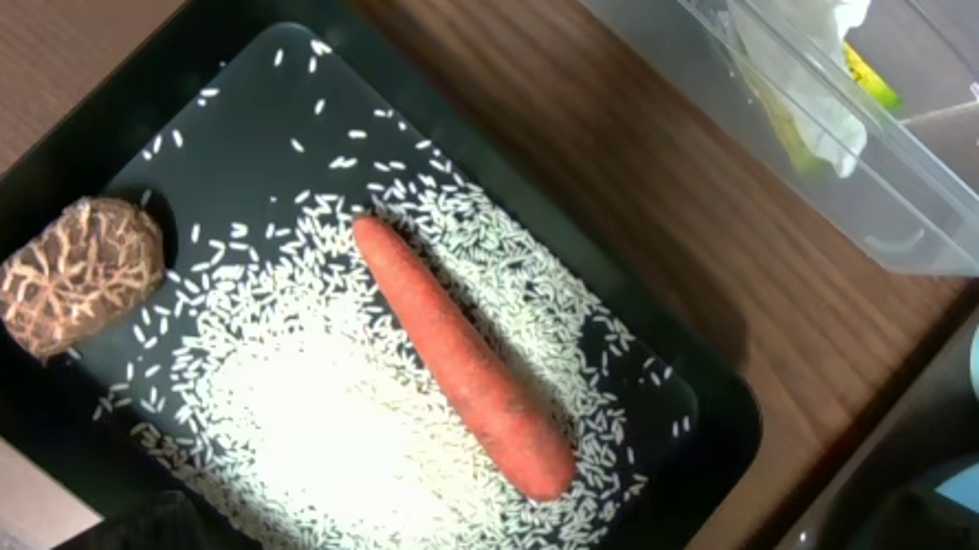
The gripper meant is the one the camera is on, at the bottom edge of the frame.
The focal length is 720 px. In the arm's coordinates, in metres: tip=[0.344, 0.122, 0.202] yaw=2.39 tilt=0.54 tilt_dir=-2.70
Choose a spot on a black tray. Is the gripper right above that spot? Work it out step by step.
Black tray: pixel (29, 397)
Where the gripper would land: (433, 377)
Error right in the picture ≈ -0.148 m
Error up in the picture ≈ -0.007 m
Picture right, in the arm's axes = (cos(yaw), sin(yaw)) = (cos(2.39), sin(2.39)) = (-0.731, 0.683)
Picture up, in the arm's axes = (-sin(yaw), cos(yaw)) = (-0.683, -0.731)
Move = error right × picture right + error up × picture up = -0.148 × (-0.731, 0.683) + (-0.007) × (-0.683, -0.731) = (0.113, -0.096) m
Goal = tip + move = (0.344, 0.122) + (0.113, -0.096) = (0.457, 0.026) m
Length of the move = √(0.113² + (-0.096)²) = 0.148 m
Lined up (within 0.02 m)? 0.148 ≥ 0.02, so no
